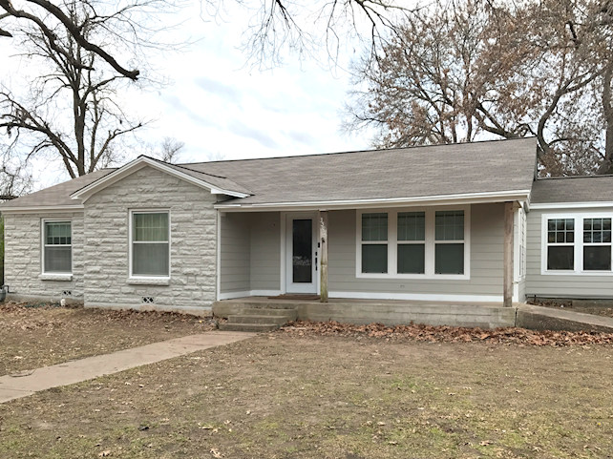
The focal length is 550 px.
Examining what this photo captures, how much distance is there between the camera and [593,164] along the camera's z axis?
2430 cm

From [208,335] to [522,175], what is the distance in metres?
7.10

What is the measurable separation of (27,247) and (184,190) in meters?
6.06

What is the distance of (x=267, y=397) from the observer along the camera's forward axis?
18.7 feet

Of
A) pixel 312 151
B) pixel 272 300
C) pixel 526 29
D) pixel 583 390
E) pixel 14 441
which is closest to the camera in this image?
pixel 14 441

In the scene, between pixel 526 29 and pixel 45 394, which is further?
pixel 526 29

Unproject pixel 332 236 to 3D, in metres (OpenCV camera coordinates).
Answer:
(0.62, 0.16, 12.80)

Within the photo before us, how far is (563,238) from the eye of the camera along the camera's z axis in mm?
13914

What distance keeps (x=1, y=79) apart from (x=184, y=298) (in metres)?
20.0

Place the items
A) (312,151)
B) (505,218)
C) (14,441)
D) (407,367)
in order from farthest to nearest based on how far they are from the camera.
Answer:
1. (312,151)
2. (505,218)
3. (407,367)
4. (14,441)

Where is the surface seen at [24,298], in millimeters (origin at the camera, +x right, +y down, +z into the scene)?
(-7902, 1924, 15435)

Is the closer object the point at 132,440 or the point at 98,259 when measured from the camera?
the point at 132,440

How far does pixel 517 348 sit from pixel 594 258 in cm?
641

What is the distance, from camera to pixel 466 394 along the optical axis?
5.71 meters

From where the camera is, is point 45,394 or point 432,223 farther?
point 432,223

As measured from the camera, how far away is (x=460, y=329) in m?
10.3

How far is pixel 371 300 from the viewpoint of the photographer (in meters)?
12.2

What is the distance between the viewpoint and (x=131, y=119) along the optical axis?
30.1m

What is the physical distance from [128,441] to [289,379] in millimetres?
2495

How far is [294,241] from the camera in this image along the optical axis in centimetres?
1333

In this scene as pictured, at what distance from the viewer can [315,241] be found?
1315 cm

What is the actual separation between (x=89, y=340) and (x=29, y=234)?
23.6ft

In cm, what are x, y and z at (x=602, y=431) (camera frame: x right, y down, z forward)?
(245, 168, 451)
